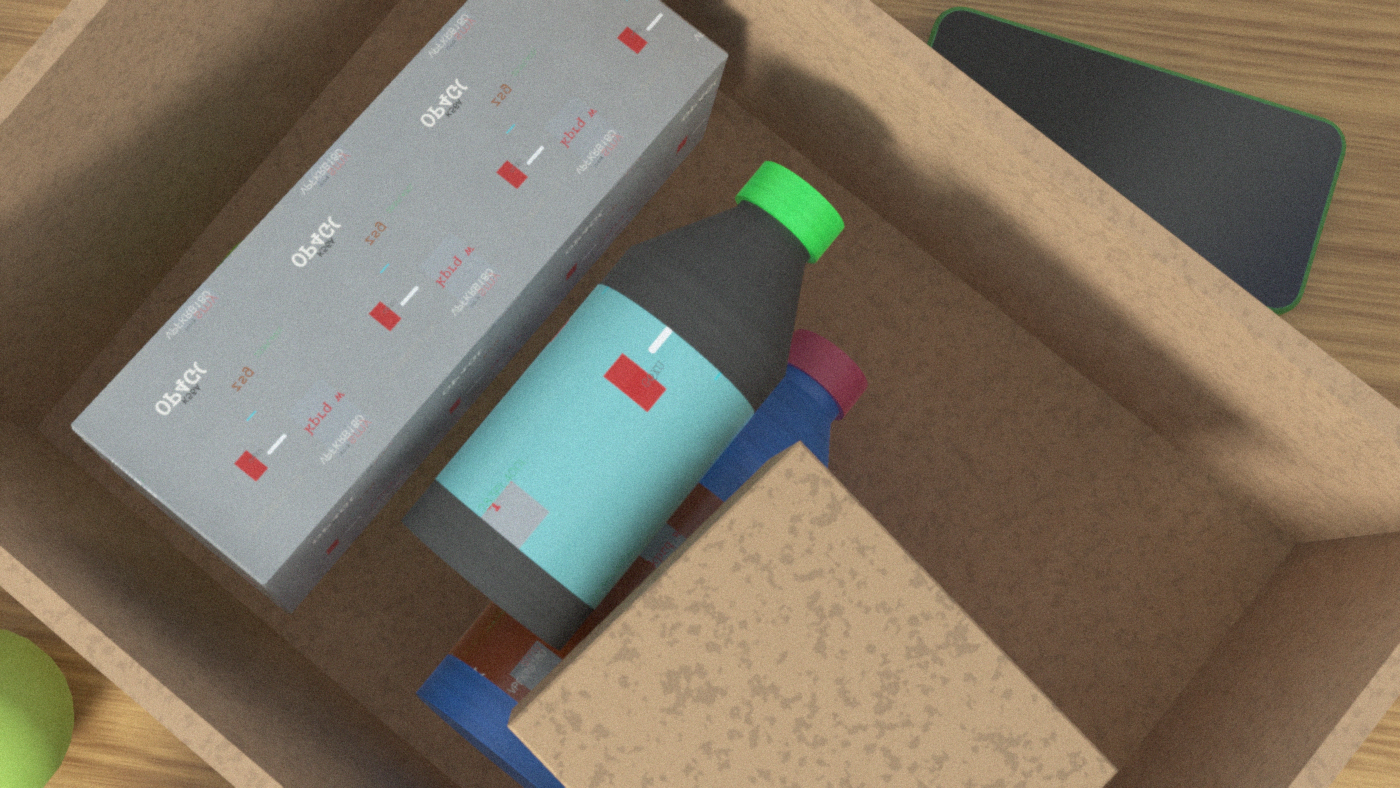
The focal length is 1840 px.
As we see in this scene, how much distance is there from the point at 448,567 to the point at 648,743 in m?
0.192

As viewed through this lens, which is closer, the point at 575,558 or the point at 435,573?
the point at 575,558

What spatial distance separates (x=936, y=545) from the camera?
0.633m

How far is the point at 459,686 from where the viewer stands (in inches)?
21.09

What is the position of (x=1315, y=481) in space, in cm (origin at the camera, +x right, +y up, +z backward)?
(18.3, -2.6, -54.8)

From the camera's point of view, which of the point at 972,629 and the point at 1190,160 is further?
the point at 1190,160

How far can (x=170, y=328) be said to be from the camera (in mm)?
502

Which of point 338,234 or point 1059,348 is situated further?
point 1059,348

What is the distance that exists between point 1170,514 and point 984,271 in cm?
10.8

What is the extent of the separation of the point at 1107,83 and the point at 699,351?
227 mm

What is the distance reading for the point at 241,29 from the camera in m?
0.568

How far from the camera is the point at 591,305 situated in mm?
512

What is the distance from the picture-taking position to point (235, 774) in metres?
0.464

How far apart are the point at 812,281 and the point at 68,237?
0.247 meters

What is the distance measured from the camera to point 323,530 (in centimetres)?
50.7

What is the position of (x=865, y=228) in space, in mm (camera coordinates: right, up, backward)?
(58, 58, -646)

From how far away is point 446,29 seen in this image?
53.2 cm
